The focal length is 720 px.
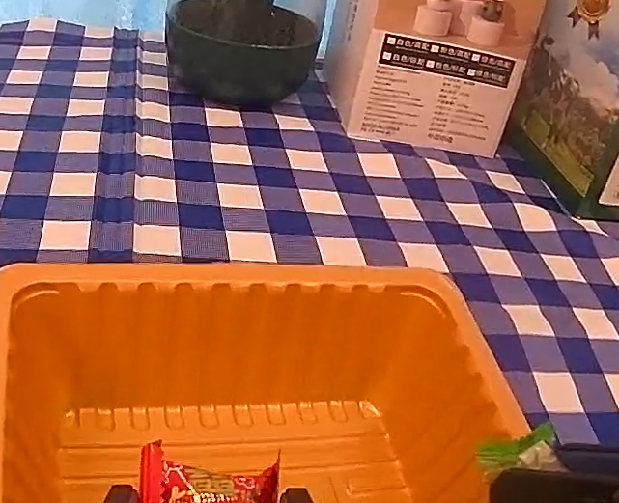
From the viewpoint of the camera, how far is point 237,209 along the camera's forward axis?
46.1 centimetres

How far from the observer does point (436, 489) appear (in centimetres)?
30.5

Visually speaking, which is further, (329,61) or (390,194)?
(329,61)

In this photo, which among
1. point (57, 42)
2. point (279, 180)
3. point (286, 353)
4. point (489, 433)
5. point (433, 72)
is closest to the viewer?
point (489, 433)

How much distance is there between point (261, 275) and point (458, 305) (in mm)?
94

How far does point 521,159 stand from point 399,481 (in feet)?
1.240

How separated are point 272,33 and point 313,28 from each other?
3.4 cm

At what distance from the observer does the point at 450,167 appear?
56.5 centimetres

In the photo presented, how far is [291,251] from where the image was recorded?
435mm

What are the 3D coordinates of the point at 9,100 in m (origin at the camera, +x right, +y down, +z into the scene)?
(-0.227, -0.121, 0.515)

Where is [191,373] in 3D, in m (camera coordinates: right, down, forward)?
(-0.053, 0.055, 0.319)

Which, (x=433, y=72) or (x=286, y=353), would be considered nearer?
(x=286, y=353)

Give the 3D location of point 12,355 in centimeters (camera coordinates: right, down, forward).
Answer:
(-11.1, 3.8, 25.3)

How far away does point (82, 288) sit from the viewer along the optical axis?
286mm

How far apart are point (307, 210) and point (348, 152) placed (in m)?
0.097

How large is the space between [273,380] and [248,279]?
55 millimetres

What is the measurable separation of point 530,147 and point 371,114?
0.499ft

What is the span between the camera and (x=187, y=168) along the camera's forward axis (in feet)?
1.592

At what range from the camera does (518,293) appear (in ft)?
1.498

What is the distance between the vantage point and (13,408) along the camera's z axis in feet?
0.787

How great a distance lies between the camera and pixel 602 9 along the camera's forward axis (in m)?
0.506

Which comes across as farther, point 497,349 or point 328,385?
point 497,349

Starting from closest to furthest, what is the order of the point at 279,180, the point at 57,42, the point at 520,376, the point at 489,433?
the point at 489,433
the point at 520,376
the point at 279,180
the point at 57,42
